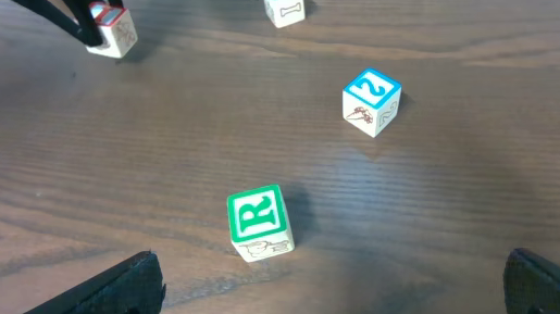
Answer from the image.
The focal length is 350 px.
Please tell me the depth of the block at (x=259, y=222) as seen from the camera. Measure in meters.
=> 0.187 meters or so.
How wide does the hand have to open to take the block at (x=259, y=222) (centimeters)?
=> That'd be about 3.0 centimeters.
